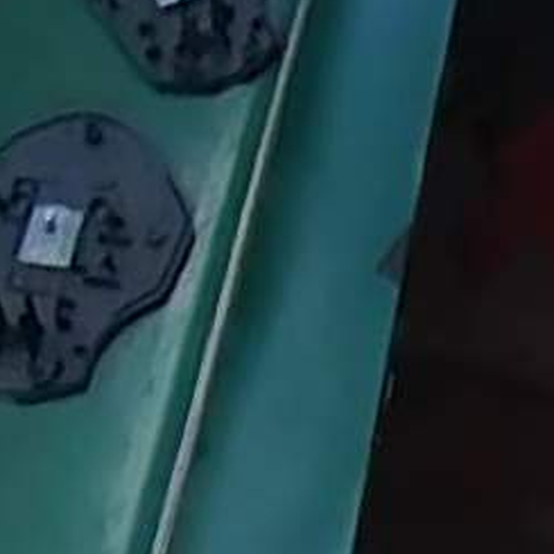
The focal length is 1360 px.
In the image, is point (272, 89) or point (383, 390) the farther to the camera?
point (272, 89)

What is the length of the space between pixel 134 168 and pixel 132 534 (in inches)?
5.30

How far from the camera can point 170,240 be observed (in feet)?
1.495

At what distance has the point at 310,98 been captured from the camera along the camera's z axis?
49.7cm

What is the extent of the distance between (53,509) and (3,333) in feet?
0.205

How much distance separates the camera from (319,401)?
1.400 feet

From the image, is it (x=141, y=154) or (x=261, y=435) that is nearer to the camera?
(x=261, y=435)

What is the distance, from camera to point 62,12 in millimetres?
513

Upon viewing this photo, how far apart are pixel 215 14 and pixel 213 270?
11.2cm

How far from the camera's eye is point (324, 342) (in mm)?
441

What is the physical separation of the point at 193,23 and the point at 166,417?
0.162 metres

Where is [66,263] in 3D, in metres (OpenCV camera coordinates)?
(-0.069, -0.004, 0.460)

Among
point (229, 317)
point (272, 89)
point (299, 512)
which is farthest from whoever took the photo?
point (272, 89)

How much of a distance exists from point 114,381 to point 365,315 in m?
0.083

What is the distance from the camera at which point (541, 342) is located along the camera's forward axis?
1.253 meters

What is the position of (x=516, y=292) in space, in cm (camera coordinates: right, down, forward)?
(21.1, 1.3, 118.9)

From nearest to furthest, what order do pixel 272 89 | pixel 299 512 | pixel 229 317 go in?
pixel 299 512, pixel 229 317, pixel 272 89

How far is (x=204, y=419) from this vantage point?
42.5 centimetres

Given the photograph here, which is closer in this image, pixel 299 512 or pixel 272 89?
pixel 299 512

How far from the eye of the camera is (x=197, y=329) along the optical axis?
0.444 metres

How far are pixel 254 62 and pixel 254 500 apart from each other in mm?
175

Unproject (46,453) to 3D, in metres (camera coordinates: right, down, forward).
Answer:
(-0.069, 0.053, 0.416)

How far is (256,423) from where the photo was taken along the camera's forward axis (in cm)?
42.3
